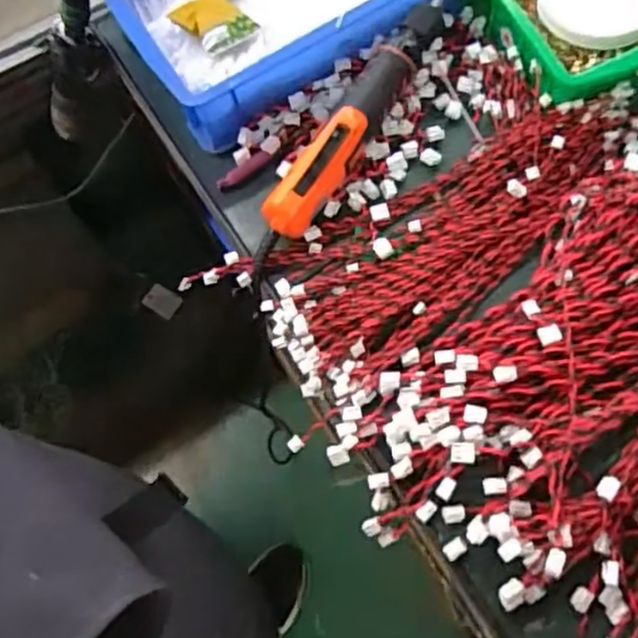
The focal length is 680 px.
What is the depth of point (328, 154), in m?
0.553
